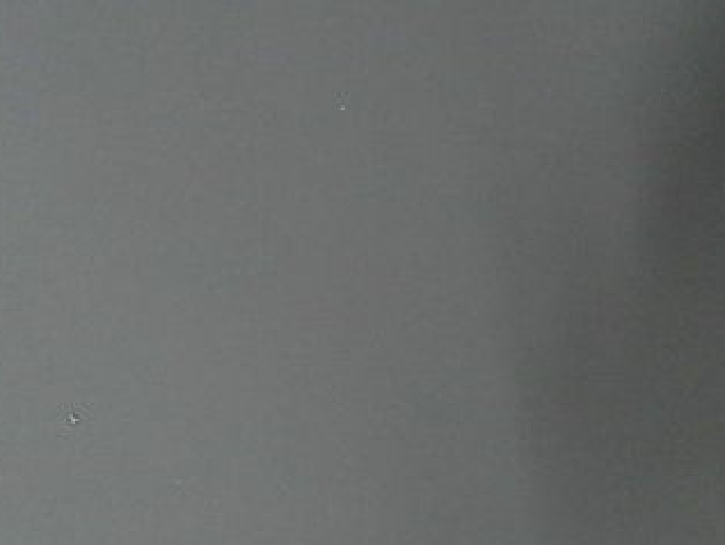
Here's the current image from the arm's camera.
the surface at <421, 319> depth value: 38.8 centimeters
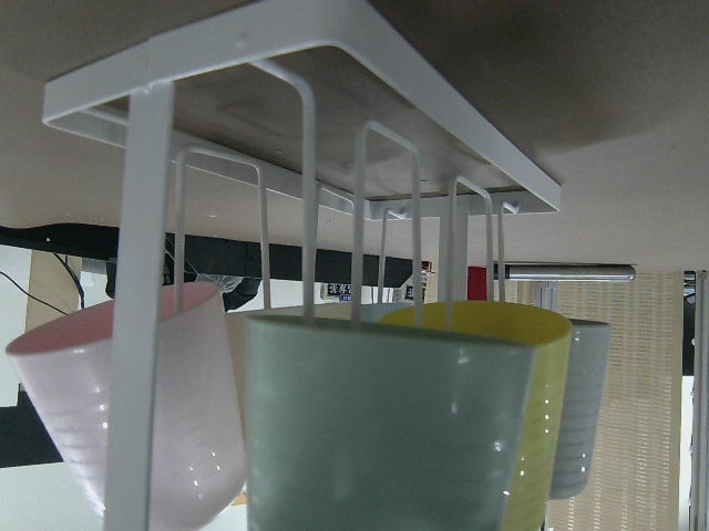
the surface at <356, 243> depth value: 17.5 centimeters
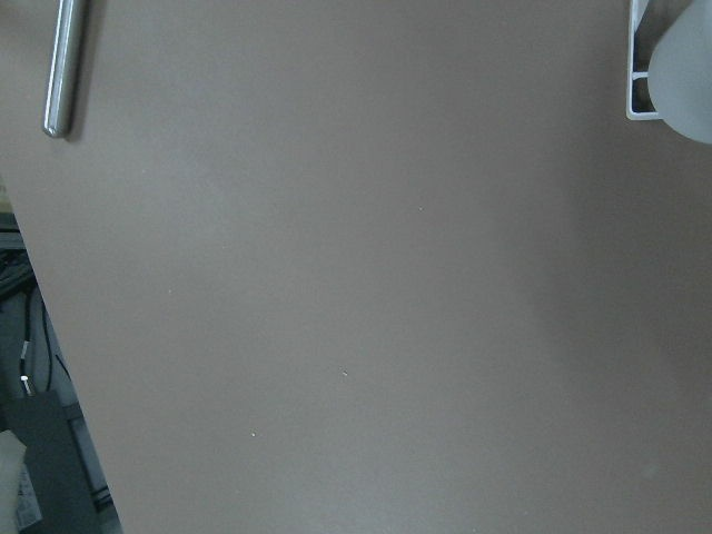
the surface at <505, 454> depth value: 39.0 centimeters
